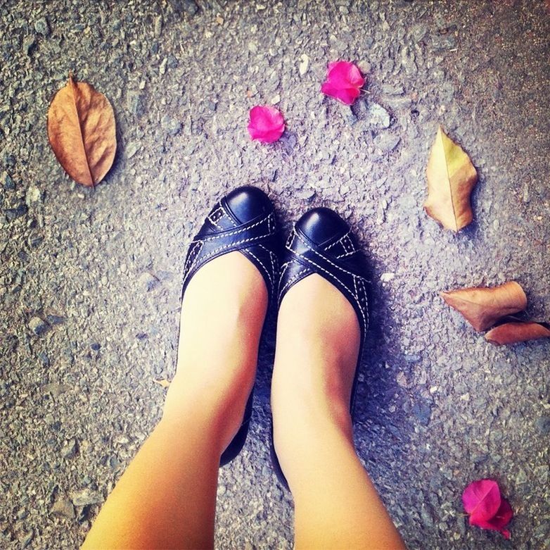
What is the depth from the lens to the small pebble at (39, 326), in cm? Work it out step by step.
Edges: (31, 318), (45, 332)
True span across the line of sight ≈ 1.9 cm
Span in the image = √((45 − 31)² + (332 − 318)²) = 20 px
Focal length ≈ 690 px
Distance = focal length × true span ÷ span in the image = 690 × 1.9 ÷ 20 = 65.5 cm
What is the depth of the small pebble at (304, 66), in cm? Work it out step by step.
Edges: (305, 54), (302, 76)
True span across the line of sight ≈ 2.1 cm
Span in the image = √((305 − 302)² + (76 − 54)²) = 22 px
Distance = focal length × true span ÷ span in the image = 690 × 2.1 ÷ 22 = 65.9 cm
